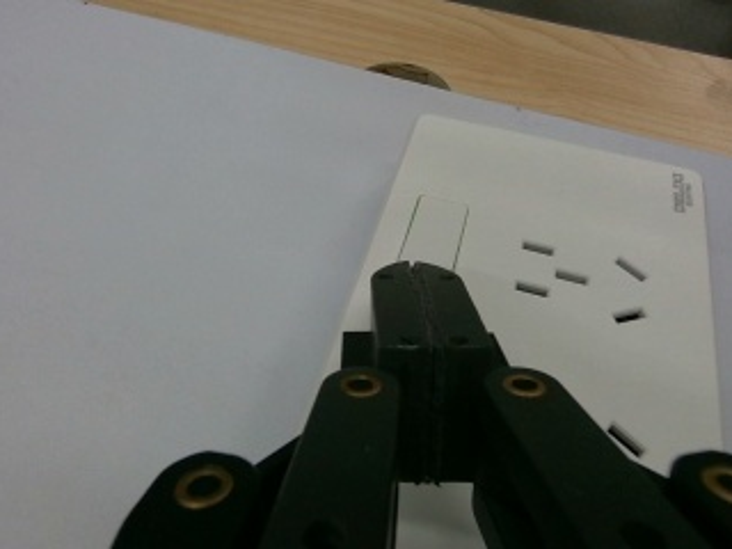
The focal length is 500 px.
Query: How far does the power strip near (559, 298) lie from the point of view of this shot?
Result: Somewhere near 120 mm.
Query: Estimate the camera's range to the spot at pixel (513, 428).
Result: Its depth is about 61 mm.
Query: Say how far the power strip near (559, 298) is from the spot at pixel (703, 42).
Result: I'd say 1579 mm.
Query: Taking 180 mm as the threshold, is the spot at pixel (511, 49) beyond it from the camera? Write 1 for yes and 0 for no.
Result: 1
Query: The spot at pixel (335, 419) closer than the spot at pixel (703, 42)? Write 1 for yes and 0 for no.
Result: 1
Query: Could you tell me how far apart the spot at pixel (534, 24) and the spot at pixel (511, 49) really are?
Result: My estimate is 27 mm.
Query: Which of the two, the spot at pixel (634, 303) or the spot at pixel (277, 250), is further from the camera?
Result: The spot at pixel (277, 250).
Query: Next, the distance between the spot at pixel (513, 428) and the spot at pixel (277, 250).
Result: I'd say 110 mm.
